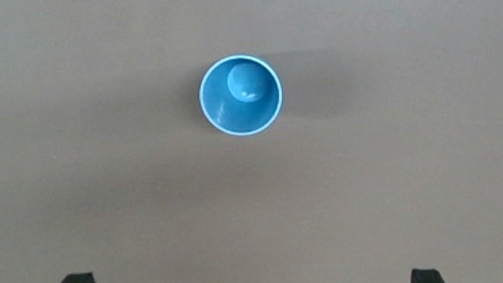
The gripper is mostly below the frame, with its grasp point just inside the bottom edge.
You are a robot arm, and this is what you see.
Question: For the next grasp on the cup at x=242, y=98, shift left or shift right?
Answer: Left.

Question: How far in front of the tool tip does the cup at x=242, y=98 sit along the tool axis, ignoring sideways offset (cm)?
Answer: Around 44.4 centimetres.

